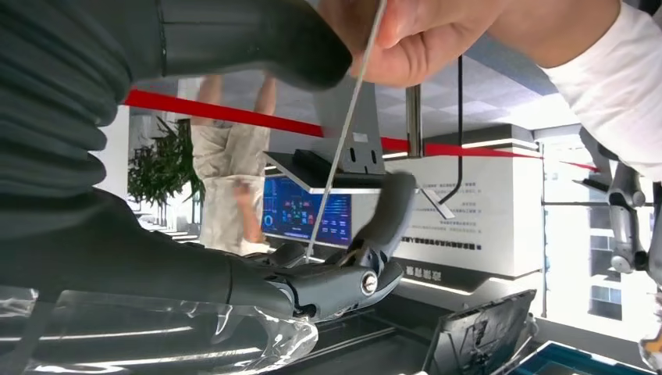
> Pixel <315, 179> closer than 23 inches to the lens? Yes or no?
no
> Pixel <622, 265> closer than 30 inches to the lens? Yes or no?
no
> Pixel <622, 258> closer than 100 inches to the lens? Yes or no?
yes
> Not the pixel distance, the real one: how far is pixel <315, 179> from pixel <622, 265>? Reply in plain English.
Pixel <622, 265> lies at a distance from pixel <315, 179> of about 1.533 metres.
